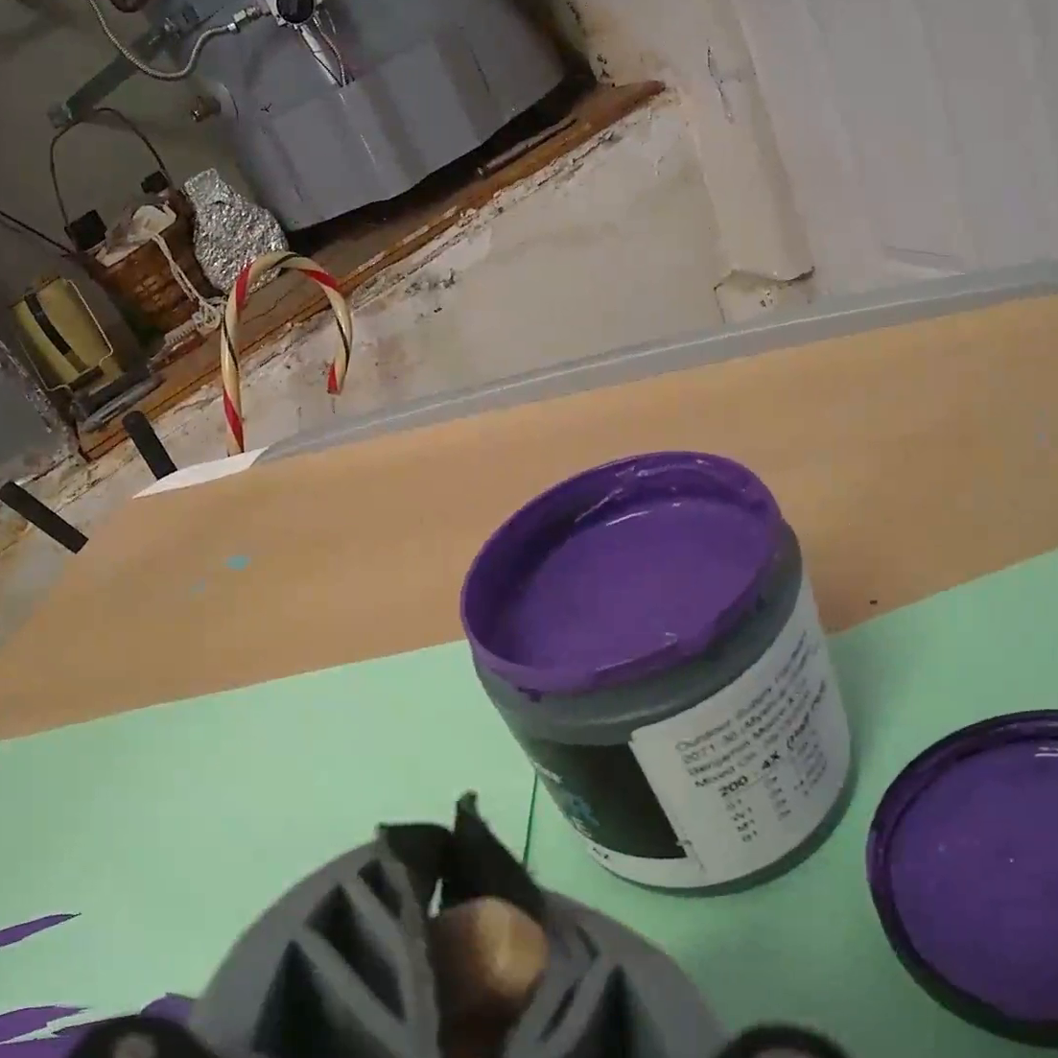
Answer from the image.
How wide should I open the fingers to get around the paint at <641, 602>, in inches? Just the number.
2.6
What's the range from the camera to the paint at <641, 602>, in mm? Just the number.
195
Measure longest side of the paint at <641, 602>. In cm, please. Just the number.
10.0
